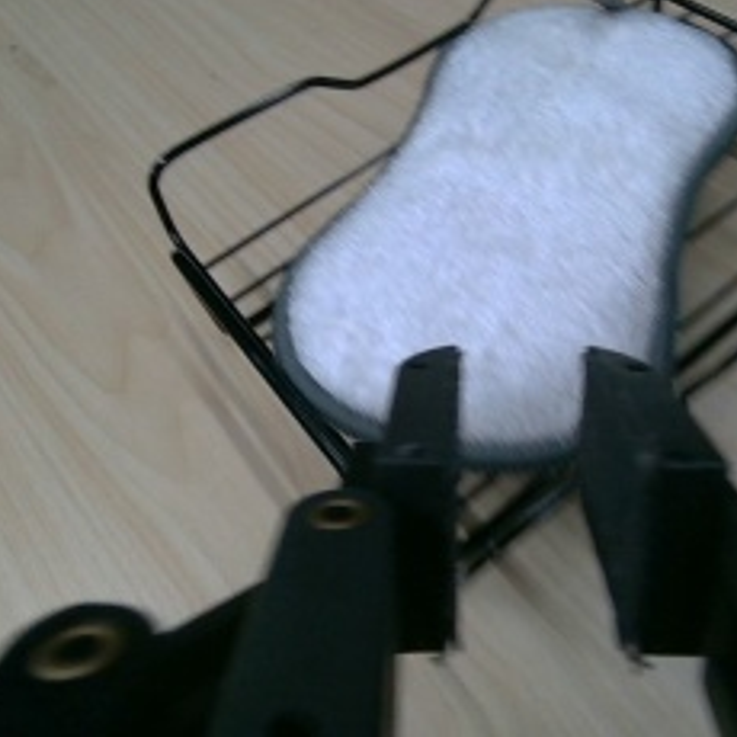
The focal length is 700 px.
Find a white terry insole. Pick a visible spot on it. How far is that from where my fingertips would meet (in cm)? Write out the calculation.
Where the fingertips would meet: pixel (505, 392), depth ≈ 11.2 cm
White terry insole: pixel (495, 254), depth ≈ 16.6 cm
Ahead = object depth − fingertip depth = 16.6 − 11.2 = 5.4 cm
Right of the fingertips ≈ 0.2 cm
Down from the fingertips ≈ -3.0 cm
Distance = √(ahead² + right² + down²) = √(5.4² + 0.2² + (-3.0)²) = 6.2 cm
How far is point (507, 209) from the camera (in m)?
0.17
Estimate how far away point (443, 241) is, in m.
0.17
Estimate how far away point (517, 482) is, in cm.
19.0
